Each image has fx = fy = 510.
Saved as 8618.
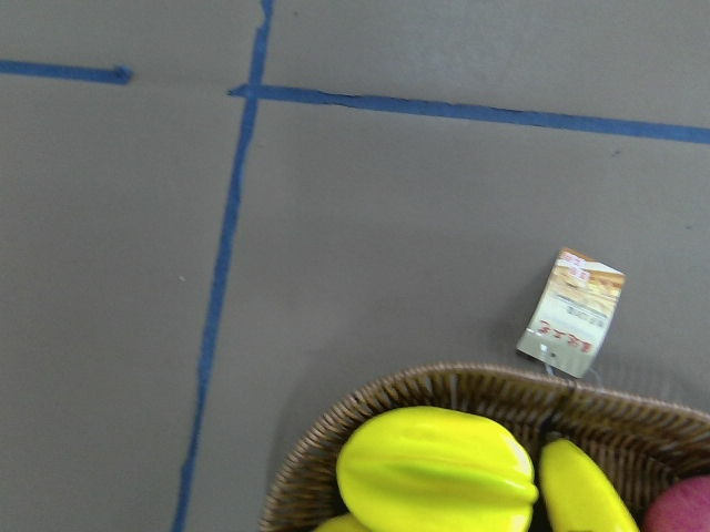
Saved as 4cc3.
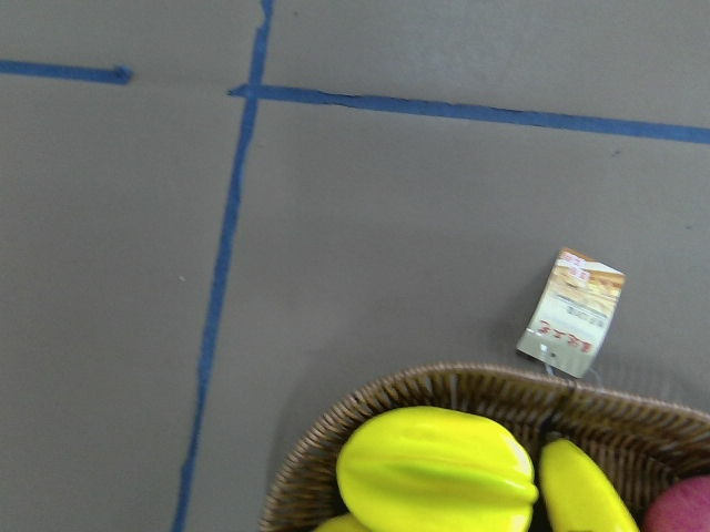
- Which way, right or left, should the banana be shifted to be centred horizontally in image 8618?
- Left.
